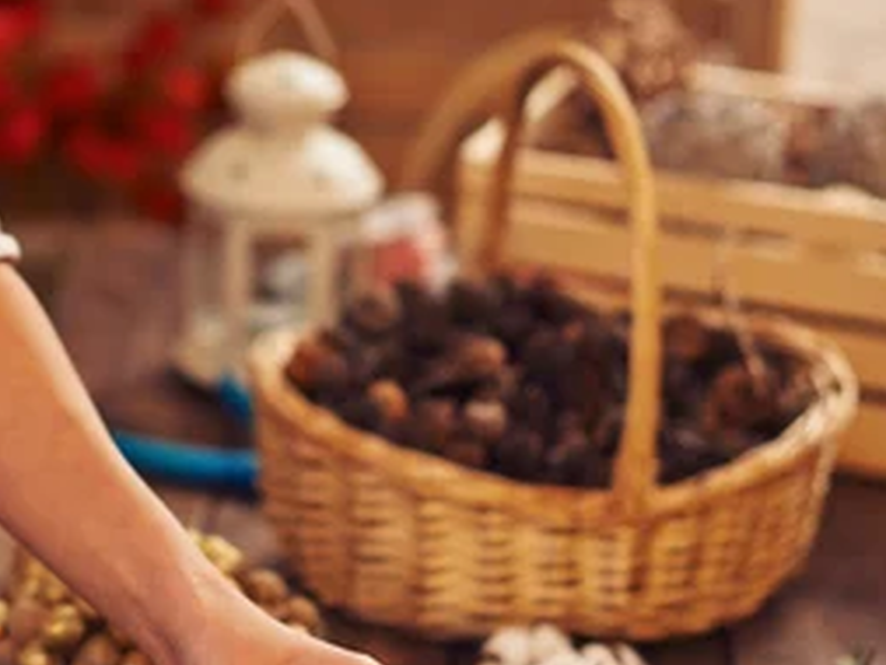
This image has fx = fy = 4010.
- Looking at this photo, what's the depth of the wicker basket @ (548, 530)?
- Roughly 7.1 ft.
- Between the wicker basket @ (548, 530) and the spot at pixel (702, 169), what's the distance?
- They're about 1.5 ft apart.
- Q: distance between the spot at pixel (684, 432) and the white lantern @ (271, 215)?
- Close to 1.2 ft.
